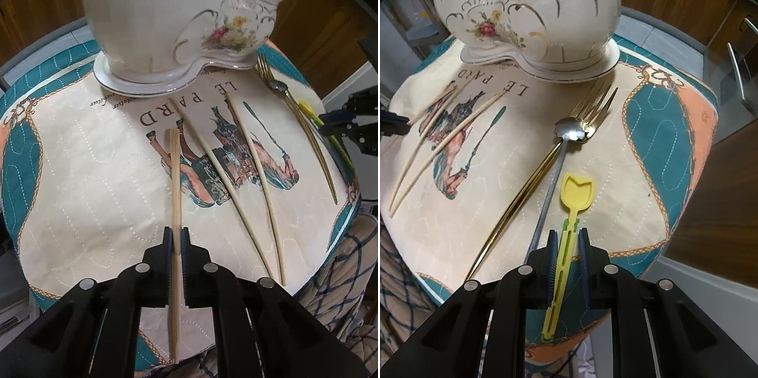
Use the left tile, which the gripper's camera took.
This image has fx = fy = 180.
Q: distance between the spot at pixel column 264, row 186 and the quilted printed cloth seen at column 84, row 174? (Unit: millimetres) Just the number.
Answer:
149
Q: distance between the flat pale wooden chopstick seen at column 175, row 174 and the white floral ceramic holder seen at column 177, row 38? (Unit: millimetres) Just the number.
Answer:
98
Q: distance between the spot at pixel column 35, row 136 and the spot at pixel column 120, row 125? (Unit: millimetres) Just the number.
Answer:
85
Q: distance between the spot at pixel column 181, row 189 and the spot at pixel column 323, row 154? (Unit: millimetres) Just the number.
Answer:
192
